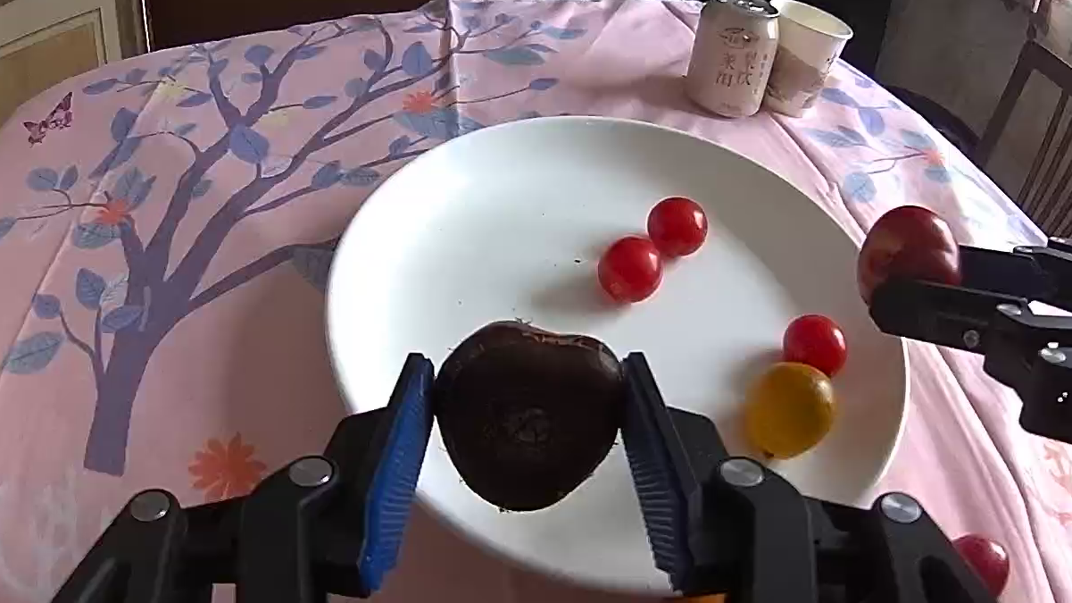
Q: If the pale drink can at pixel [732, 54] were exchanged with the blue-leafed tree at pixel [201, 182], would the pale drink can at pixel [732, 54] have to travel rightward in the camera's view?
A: no
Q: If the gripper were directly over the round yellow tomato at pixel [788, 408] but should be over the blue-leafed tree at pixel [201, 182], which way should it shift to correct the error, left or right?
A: left
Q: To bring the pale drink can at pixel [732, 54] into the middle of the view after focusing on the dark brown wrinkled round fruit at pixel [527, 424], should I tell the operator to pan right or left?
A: right
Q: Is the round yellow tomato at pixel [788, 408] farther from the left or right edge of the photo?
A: left
